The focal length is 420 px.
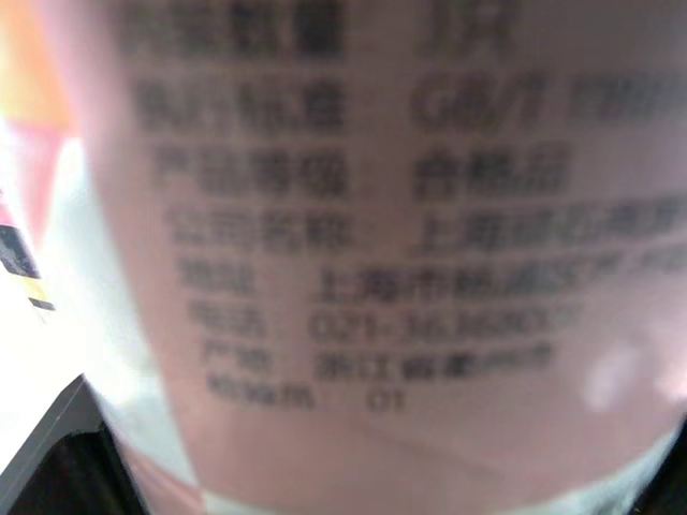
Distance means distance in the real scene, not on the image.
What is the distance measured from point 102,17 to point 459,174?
0.109 ft

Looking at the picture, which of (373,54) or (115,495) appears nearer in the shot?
(373,54)

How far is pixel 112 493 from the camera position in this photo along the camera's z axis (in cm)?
6.1

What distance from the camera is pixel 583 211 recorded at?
0.128ft

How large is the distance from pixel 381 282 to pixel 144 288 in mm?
25

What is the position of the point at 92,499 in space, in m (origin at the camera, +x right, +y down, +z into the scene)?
(-0.037, 0.035, 0.060)

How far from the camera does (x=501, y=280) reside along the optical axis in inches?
1.65

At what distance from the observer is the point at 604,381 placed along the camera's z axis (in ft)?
0.159

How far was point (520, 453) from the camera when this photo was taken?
0.164ft

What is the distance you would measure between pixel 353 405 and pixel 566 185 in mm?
31

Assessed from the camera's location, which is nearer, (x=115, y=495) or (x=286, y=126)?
(x=286, y=126)

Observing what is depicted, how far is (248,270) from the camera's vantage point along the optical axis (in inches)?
1.68

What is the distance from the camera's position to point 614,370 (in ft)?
0.159

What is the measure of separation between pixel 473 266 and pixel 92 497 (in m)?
0.062

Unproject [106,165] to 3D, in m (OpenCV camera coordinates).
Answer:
(-0.022, -0.009, 0.040)

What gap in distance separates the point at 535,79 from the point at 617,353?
3.3 centimetres

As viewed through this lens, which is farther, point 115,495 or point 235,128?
point 115,495

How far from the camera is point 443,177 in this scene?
1.49 inches

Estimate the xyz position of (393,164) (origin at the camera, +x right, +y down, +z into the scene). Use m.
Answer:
(0.004, -0.008, 0.038)

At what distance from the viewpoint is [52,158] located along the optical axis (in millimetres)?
41
